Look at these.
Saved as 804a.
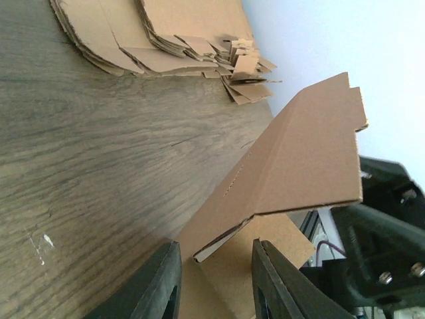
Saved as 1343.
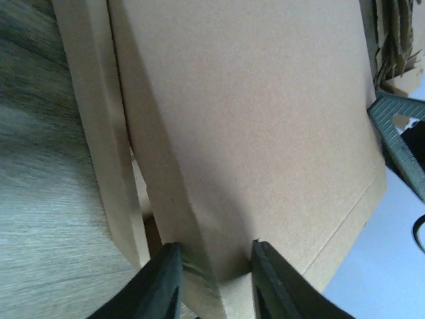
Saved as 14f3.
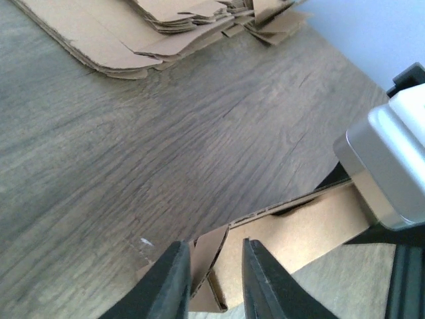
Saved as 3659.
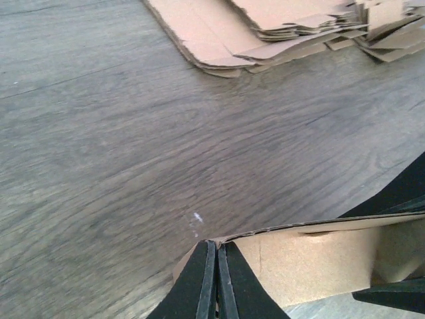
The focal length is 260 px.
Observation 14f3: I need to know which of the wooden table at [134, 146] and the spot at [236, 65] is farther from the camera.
The spot at [236, 65] is the more distant one.
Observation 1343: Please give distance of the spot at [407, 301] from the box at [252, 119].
73.4 cm
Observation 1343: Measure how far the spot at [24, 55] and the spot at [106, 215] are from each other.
Looks like 7.8 cm.
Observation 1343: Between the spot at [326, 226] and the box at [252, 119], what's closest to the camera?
The box at [252, 119], I think.
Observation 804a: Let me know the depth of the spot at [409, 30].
Roughly 56.8 cm from the viewpoint.
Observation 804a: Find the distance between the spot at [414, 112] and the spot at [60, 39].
I get 71.4 cm.
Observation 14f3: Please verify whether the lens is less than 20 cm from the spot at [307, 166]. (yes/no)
no
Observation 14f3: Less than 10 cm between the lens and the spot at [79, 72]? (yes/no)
no
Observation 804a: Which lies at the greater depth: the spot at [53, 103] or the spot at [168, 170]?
It would be the spot at [168, 170].
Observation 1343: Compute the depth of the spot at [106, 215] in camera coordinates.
I'd say 13.2 cm.
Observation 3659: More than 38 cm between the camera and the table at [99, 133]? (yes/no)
no
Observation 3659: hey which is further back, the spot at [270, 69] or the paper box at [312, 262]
The spot at [270, 69] is further away.
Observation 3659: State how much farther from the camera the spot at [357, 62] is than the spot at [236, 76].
Depth difference is 8.0 cm.
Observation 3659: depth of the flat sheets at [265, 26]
38.5 cm.
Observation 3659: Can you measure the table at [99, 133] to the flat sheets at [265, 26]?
Around 28.3 cm, point to point.
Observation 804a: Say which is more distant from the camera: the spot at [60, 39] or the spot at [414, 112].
My answer is the spot at [414, 112].
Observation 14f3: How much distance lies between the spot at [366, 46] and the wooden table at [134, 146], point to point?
Somewhere around 62.3 cm.
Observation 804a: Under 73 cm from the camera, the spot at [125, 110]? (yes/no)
yes
